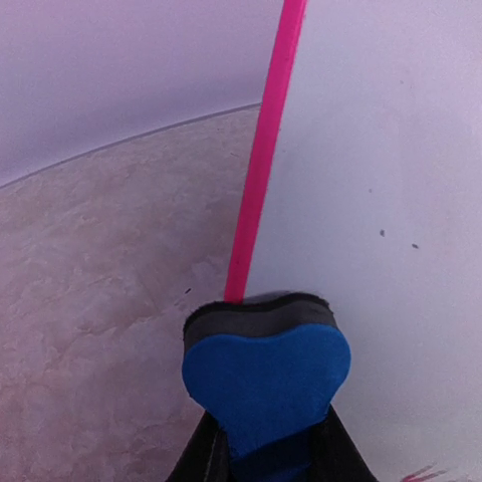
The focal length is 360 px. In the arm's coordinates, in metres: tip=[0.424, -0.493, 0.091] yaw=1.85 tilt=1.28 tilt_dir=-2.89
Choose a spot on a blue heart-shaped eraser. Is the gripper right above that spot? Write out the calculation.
Blue heart-shaped eraser: at (267, 386)
Going straight down, the gripper lands at: (268, 417)
Gap right in the picture ≈ -0.002 m
Gap up in the picture ≈ 0.000 m
Picture right, in the arm's axes = (cos(yaw), sin(yaw)) = (cos(1.85), sin(1.85)) = (-0.276, 0.961)
Picture up, in the arm's axes = (-sin(yaw), cos(yaw)) = (-0.961, -0.276)
Move = gap right * picture right + gap up * picture up = -0.002 * (-0.276, 0.961) + 0.000 * (-0.961, -0.276) = (0.001, -0.002) m
New position = tip + move = (0.424, -0.493) + (0.001, -0.002) = (0.425, -0.495) m
Distance to move = sqrt(0.001^2 + (-0.002)^2) = 0.002 m
Lined up (within 0.02 m)? 0.002 < 0.02, so yes
